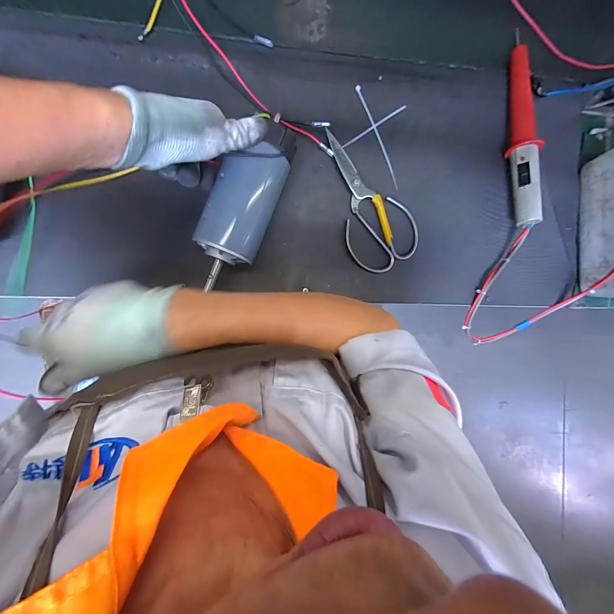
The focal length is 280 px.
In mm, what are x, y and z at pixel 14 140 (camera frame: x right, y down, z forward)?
(-177, -101, 172)

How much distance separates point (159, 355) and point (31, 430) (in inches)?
3.25

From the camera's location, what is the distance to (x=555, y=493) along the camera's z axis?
1.35 m

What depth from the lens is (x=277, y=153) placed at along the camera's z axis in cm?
32.2

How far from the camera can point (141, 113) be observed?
0.20 meters

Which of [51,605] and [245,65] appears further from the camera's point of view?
[245,65]

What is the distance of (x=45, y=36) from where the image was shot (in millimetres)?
349

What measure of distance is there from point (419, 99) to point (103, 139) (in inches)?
16.25

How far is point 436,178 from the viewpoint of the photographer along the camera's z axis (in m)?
0.41

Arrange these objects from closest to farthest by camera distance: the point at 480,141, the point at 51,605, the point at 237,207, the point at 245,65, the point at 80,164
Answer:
the point at 51,605 < the point at 80,164 < the point at 237,207 < the point at 245,65 < the point at 480,141

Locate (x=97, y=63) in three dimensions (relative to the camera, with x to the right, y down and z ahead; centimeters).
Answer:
(-26.3, -30.5, 35.7)

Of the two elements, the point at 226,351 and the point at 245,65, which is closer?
the point at 226,351

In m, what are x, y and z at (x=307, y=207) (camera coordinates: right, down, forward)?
(0.001, -0.138, 0.392)

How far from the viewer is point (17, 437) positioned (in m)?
0.17

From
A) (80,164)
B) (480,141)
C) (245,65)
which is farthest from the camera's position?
(480,141)

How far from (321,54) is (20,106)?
0.37 metres

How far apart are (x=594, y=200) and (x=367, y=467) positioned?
536 millimetres

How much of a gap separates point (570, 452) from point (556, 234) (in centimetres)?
149.2

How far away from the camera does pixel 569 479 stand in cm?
139.0

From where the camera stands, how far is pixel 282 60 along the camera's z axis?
38.3 centimetres

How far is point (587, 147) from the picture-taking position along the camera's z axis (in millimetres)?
444

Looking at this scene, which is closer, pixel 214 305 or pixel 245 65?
pixel 214 305

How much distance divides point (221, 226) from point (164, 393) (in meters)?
0.19
